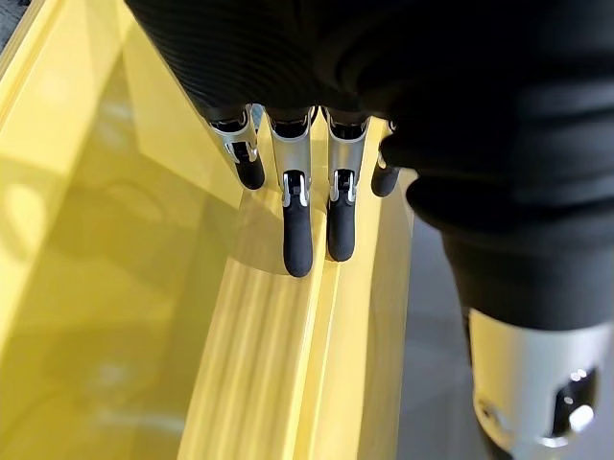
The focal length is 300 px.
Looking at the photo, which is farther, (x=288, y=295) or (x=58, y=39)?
(x=58, y=39)

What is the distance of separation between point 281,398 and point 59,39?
13.04 inches

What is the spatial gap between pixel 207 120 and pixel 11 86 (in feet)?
0.785

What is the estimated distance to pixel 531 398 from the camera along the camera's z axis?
0.067m

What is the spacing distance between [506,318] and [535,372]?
14 mm

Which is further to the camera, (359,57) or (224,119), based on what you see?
(224,119)

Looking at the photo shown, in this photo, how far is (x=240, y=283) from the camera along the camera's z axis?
0.147 meters

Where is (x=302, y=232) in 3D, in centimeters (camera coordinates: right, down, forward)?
(-0.5, -0.7, 13.9)

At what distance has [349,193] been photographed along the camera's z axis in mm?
146

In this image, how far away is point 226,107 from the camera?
0.319ft

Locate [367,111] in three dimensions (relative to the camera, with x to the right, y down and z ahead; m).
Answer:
(0.012, -0.030, 0.067)

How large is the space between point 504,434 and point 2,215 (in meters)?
0.323

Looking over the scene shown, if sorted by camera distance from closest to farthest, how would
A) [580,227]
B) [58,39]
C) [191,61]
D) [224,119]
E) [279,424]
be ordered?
1. [580,227]
2. [191,61]
3. [224,119]
4. [279,424]
5. [58,39]

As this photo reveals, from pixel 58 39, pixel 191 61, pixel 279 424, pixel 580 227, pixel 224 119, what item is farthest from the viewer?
pixel 58 39

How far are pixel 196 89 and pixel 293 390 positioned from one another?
0.124 metres

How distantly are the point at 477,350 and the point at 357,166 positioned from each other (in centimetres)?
9.4

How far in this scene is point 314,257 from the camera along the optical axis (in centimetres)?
14.9

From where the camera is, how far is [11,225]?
22.5 cm

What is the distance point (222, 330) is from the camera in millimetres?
143

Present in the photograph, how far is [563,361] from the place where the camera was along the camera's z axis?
0.062 metres

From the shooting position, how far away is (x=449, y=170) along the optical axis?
56 mm

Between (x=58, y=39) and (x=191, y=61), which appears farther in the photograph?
(x=58, y=39)

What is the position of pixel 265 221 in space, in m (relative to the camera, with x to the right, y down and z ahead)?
(-0.025, -0.013, 0.153)
